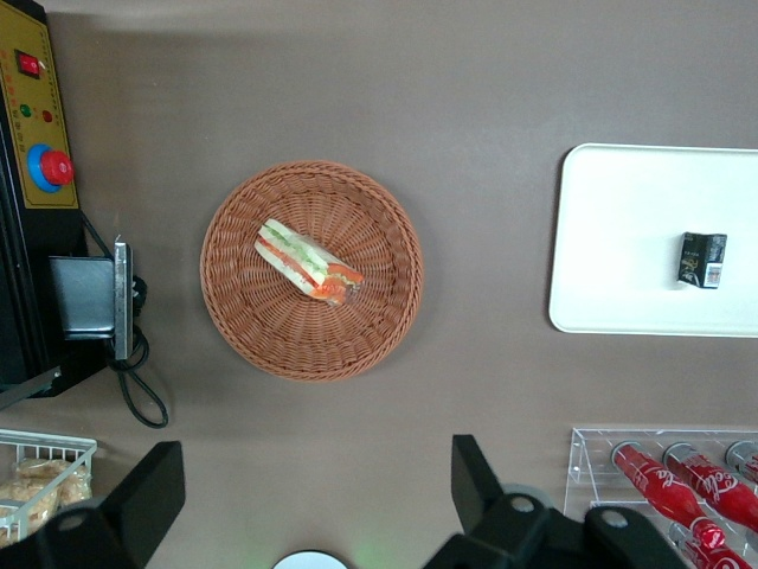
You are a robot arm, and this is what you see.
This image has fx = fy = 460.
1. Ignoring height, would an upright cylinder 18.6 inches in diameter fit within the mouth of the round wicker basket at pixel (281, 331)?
No.
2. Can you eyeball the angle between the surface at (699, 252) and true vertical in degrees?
Around 2°.
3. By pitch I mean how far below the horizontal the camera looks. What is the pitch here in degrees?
Around 80°.
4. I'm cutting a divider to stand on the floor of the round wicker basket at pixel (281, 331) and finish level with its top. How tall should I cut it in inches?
Around 1.7 inches.
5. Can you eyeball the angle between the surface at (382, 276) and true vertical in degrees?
Around 81°.
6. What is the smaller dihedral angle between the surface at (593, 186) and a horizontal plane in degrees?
Around 0°.
